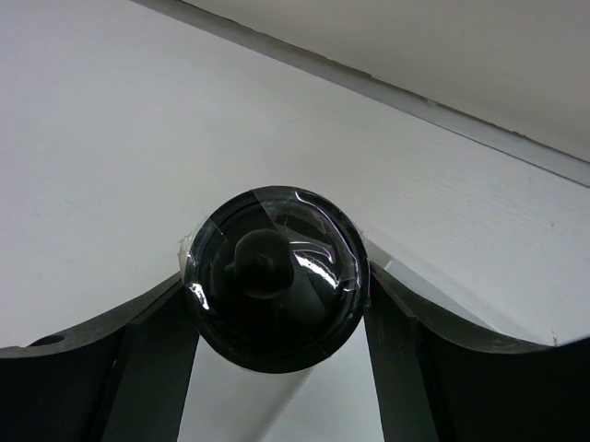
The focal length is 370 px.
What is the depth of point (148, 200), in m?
0.269
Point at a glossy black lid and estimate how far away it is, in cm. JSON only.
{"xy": [271, 276], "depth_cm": 10.8}
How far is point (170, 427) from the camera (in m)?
0.103
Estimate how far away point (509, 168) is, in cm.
26.6
